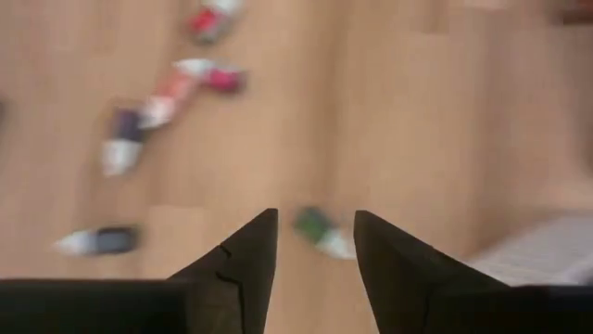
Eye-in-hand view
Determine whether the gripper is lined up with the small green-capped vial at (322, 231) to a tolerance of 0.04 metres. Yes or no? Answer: no
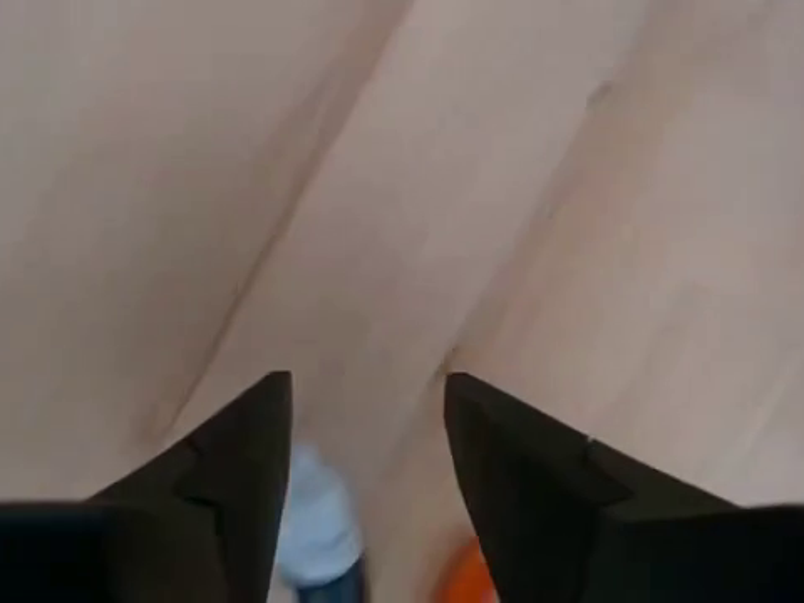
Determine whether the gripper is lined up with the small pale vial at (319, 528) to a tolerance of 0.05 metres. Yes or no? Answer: yes
